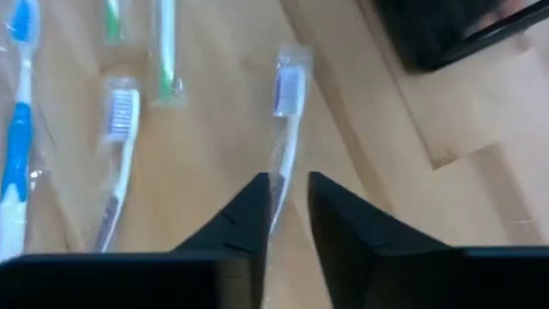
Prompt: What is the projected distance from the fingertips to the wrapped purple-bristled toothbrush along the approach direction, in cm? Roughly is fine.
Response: Roughly 9 cm

